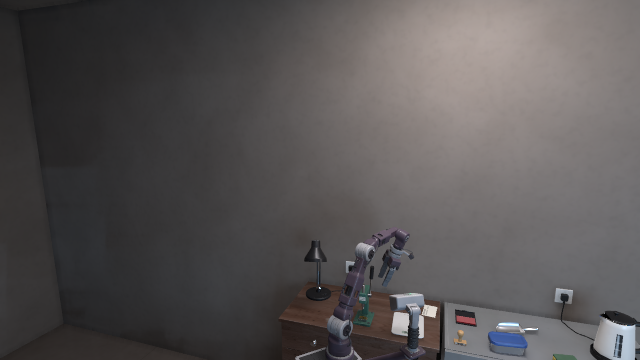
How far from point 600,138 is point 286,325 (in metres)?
1.988

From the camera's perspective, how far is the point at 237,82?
2476 mm

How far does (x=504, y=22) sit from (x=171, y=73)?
2.204 meters

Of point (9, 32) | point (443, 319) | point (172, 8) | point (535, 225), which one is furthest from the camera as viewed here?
point (9, 32)

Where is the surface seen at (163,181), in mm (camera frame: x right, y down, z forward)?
(-1240, 12, 2835)

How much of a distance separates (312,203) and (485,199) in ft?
3.550

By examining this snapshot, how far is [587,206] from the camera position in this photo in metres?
1.932

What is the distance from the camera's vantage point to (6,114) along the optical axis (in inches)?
117.59

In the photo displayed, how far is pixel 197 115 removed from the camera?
8.619ft

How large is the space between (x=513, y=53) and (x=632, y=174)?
0.869 meters

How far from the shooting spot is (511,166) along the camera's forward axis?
201.7cm

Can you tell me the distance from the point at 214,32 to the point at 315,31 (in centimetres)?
74.0

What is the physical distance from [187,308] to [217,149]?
1392 mm

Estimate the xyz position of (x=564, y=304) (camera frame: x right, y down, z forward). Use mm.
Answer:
(1386, 706, 2028)

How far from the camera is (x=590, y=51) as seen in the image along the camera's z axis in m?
1.810

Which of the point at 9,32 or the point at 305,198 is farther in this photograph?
the point at 9,32

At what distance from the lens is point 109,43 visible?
277.1 cm

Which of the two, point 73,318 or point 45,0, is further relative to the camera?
point 73,318

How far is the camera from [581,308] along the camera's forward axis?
6.652 ft

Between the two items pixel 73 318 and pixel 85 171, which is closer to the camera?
pixel 85 171

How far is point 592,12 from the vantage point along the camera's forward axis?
5.842 feet

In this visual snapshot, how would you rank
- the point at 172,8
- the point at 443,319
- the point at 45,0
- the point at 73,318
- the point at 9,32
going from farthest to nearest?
the point at 73,318, the point at 9,32, the point at 45,0, the point at 172,8, the point at 443,319

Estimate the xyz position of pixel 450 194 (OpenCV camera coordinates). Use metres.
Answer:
(0.784, 0.087, 2.150)
